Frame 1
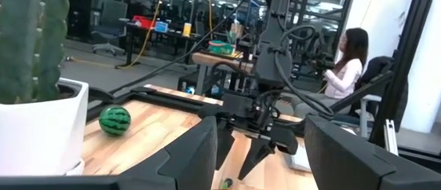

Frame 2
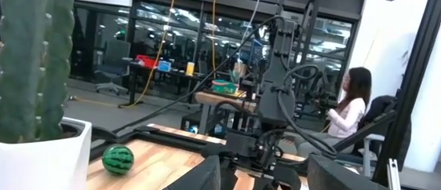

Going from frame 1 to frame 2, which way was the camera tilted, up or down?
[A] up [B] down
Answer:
[A]
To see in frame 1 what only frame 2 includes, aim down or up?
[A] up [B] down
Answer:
[A]
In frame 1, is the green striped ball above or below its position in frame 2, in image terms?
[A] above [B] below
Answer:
[A]
